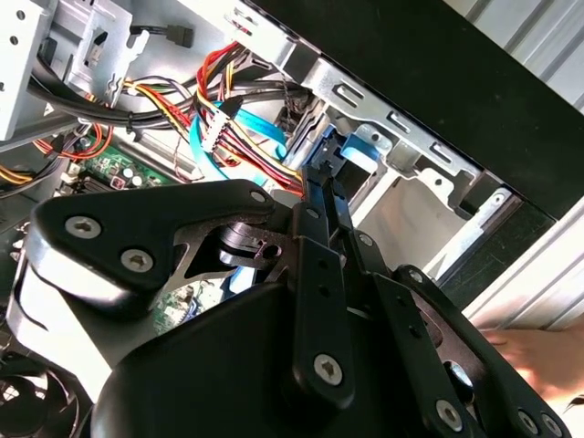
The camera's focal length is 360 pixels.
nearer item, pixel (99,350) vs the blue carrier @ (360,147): pixel (99,350)
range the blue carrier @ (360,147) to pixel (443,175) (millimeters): 41
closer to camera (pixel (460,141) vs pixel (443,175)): pixel (460,141)
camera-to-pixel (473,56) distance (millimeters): 126
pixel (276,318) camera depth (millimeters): 81
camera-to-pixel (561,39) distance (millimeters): 278
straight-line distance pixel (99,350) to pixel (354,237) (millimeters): 87
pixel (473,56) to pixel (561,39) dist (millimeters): 226
